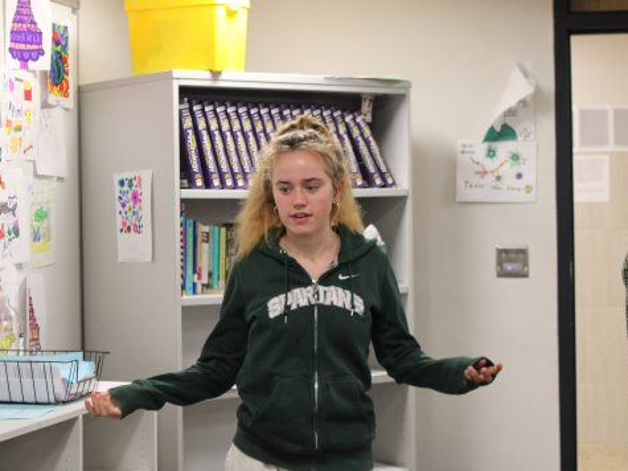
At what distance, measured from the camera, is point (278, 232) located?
2329 mm

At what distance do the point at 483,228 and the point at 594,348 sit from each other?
240 cm

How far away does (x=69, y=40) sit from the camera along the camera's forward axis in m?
3.70

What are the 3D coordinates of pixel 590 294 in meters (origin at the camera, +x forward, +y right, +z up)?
(6.35, 1.59, -0.34)

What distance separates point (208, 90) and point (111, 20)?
0.57 metres

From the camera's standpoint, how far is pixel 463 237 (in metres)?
4.23

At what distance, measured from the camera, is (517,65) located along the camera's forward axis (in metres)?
4.19

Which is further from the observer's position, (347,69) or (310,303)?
(347,69)

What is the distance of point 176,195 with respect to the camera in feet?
11.3

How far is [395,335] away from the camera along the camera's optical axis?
2335mm

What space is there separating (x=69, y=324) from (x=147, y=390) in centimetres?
151

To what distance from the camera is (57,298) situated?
3582 mm

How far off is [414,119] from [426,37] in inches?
12.4

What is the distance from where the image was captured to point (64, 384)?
2.74 meters

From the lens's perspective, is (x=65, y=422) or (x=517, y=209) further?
(x=517, y=209)

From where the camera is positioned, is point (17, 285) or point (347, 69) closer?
point (17, 285)

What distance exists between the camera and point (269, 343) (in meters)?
2.21

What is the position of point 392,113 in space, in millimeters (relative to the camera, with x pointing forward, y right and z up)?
(3937, 278, 437)

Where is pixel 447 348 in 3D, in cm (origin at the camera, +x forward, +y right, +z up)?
(423, 51, -43)

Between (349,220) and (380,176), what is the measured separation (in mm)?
1485

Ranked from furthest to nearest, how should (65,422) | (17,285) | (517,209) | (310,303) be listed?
(517,209) → (17,285) → (65,422) → (310,303)

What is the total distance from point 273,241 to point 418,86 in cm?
206

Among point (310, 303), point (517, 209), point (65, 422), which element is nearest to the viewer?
point (310, 303)
